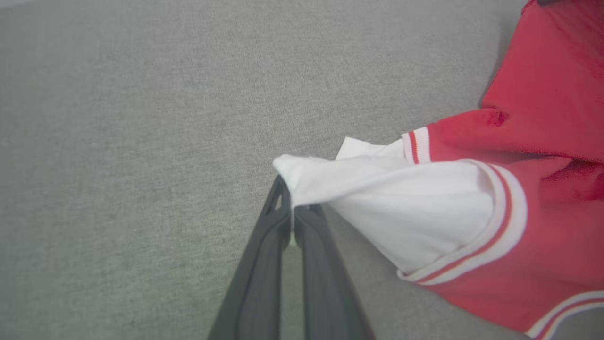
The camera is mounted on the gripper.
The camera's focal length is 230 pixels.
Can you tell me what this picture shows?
A dark gripper is pinching the white part of a red and white piece of fabric that lies on a plain grey surface.
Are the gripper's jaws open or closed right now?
The jaws are closed together at their tips.
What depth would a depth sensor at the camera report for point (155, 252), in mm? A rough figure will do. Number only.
130
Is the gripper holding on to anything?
Yes, it is holding a white part of a red and white cloth item.
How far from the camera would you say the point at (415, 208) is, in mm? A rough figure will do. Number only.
98
